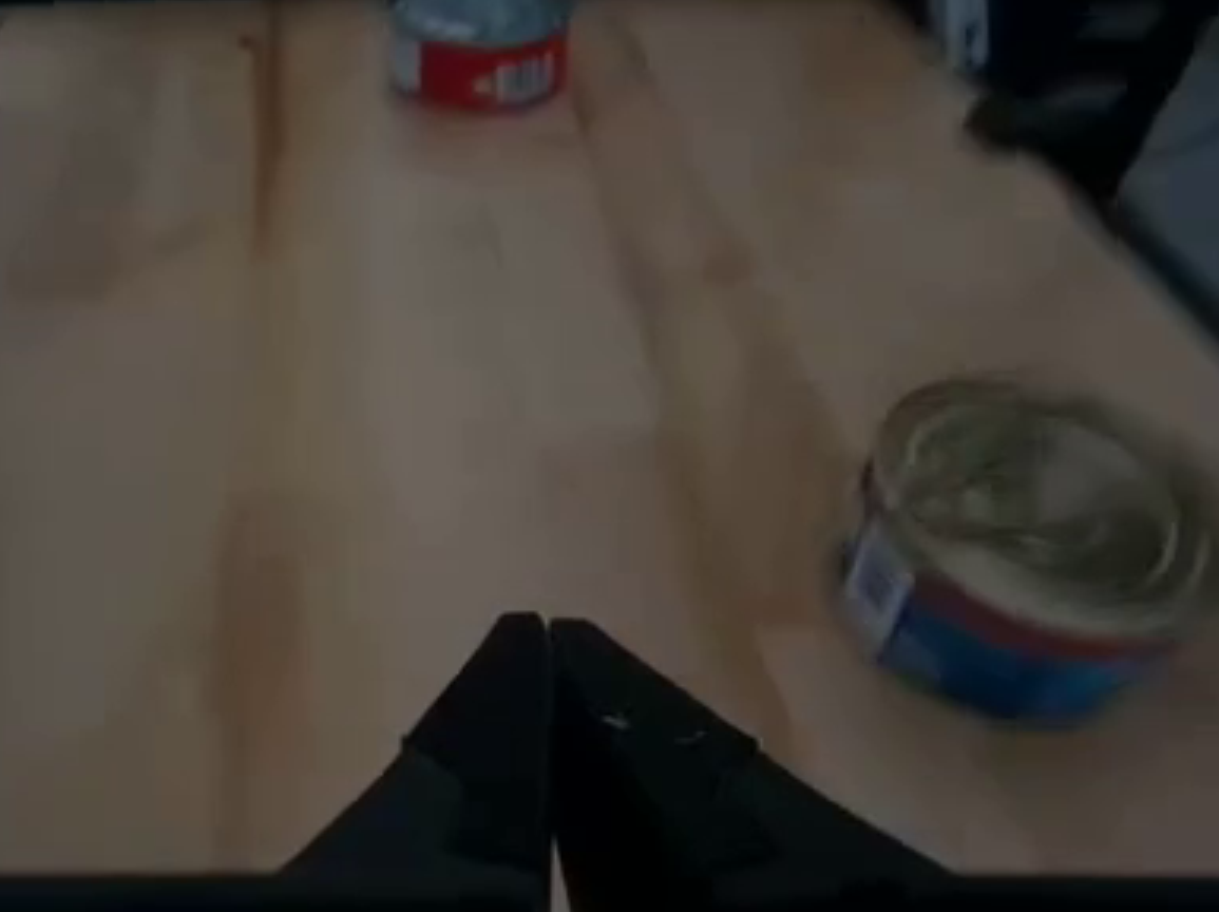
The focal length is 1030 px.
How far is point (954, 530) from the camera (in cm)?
24.3
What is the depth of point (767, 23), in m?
0.534
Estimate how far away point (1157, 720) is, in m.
0.254
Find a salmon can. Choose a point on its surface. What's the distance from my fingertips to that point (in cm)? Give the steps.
Where the fingertips would meet: at (560, 673), depth ≈ 11.0 cm
Salmon can: at (1030, 552), depth ≈ 23.8 cm
Forward = object depth − fingertip depth = 23.8 − 11.0 = 12.8 cm
Right of the fingertips ≈ 12.2 cm
Down from the fingertips ≈ -0.5 cm
Total distance = √(forward² + right² + down²) = √(12.8² + 12.2² + (-0.5)²) = 17.7 cm
